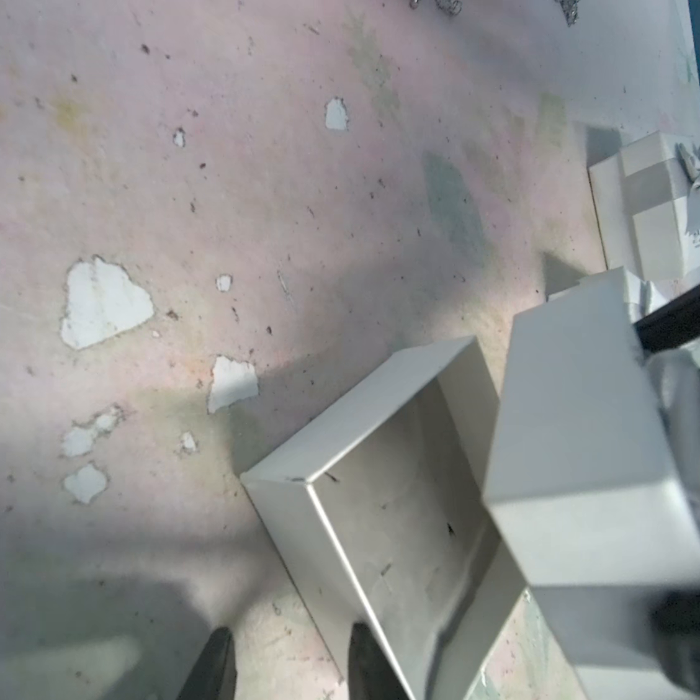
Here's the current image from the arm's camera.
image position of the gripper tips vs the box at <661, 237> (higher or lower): lower
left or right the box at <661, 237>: right
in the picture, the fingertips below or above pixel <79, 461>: below
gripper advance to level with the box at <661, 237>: 18.2 cm
